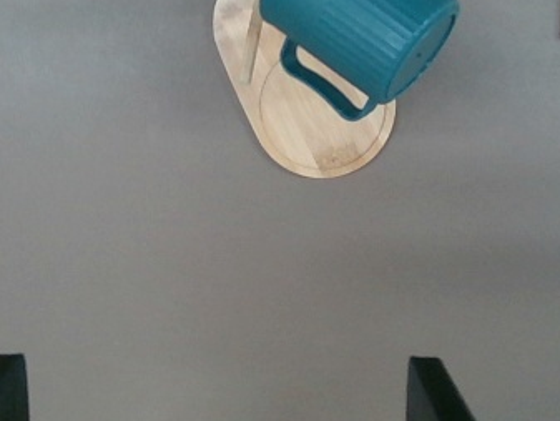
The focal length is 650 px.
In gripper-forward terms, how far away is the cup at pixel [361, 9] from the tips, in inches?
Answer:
About 8.2 in along the axis.
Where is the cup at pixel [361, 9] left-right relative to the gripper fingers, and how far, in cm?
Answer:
It comes to 6.8 cm right.
